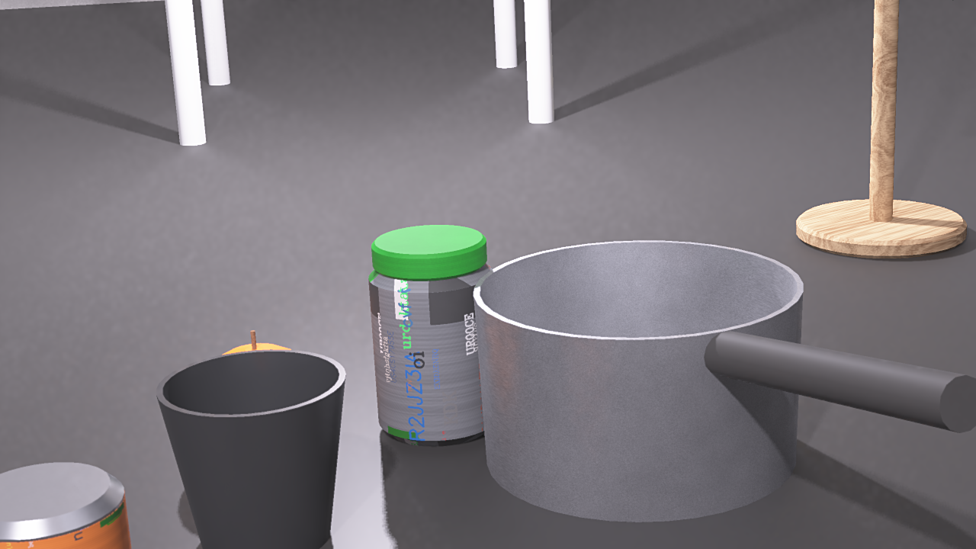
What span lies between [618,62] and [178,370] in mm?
1387

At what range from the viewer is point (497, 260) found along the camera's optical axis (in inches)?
47.27

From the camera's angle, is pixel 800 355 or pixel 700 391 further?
pixel 700 391

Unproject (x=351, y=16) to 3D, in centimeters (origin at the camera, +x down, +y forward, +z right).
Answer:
(-43.8, 264.3, -23.2)

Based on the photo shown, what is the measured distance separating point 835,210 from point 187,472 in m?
0.680

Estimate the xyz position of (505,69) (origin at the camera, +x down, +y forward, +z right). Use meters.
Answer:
(-0.271, 2.054, 0.023)

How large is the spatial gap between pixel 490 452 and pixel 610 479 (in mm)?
83

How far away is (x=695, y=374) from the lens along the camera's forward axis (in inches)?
28.96

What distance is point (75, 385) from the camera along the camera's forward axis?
0.978 m

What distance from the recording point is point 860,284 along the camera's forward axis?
1101 mm

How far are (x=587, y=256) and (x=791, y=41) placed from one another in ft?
4.479

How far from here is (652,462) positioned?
74.8cm

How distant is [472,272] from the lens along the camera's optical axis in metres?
0.839

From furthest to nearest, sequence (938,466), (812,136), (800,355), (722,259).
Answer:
(812,136), (722,259), (938,466), (800,355)

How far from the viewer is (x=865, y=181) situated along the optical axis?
1.387 metres

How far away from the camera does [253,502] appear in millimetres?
715

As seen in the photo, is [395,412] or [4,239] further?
[4,239]
